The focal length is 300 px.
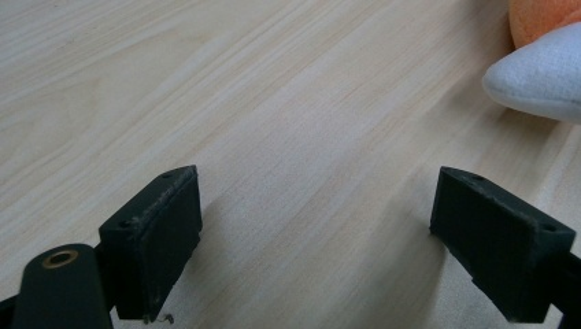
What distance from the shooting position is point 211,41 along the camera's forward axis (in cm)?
15.1

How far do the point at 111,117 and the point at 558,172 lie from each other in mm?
186

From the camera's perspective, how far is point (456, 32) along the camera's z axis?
0.504ft

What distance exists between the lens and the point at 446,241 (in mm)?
91

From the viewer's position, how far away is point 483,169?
4.61 inches

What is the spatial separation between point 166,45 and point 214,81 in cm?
3.6

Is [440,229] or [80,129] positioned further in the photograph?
[80,129]

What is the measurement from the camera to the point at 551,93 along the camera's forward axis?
10.2 cm

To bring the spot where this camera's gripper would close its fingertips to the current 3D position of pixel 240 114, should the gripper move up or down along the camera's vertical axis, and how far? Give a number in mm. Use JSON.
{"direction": "up", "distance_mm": 29}

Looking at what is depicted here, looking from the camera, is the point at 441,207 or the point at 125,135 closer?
the point at 441,207

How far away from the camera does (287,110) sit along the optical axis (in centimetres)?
13.0

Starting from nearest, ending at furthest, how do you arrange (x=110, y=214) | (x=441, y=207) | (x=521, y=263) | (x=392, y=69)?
(x=521, y=263), (x=441, y=207), (x=110, y=214), (x=392, y=69)

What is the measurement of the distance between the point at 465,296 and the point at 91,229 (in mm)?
129

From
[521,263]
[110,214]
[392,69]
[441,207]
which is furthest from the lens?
[392,69]

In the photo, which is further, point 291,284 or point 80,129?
point 80,129

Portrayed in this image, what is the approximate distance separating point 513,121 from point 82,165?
0.595 ft

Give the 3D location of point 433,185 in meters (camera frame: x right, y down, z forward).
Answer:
(0.055, 0.008, 0.114)

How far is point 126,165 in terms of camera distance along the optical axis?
11.9 cm

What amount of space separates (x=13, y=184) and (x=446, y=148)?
17.3cm

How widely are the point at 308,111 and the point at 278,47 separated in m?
0.04

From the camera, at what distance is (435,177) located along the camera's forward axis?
116 millimetres

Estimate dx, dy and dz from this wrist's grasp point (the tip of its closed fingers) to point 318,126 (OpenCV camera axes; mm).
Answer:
(2, -24, 13)

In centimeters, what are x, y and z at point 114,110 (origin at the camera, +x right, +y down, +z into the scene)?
(-7.8, -2.4, 13.1)

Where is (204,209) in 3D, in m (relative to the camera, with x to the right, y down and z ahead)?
(-0.032, 0.017, 0.111)

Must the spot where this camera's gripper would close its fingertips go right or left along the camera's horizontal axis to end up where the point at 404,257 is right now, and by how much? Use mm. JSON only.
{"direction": "right", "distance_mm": 30}

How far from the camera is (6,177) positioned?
11.7cm

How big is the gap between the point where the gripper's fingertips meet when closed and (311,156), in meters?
0.01
